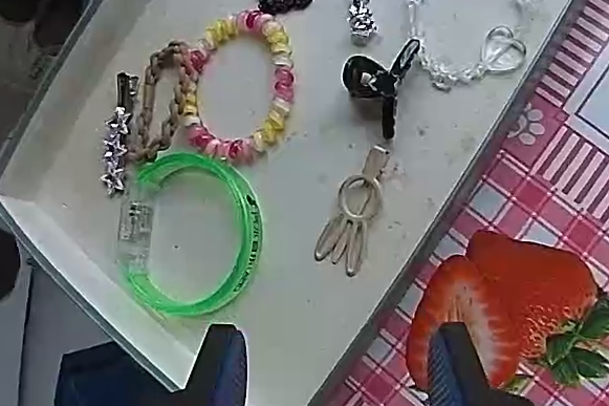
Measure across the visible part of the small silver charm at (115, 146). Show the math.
Real span ≈ 6.5 cm
Endpoints: (111, 195), (123, 72)
Span in the image = √((123 - 111)² + (195 - 72)²) = 124 px
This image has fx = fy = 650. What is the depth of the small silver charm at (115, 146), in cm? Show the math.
Depth = focal length · real span / span in the image = 650 · 6.5 / 124 = 34.1 cm
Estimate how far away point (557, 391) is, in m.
0.25
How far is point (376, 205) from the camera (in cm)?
27.7
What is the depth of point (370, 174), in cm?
27.7
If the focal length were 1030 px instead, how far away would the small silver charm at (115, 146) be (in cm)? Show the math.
Depth = focal length · real span / span in the image = 1030 · 6.5 / 124 = 54.0 cm
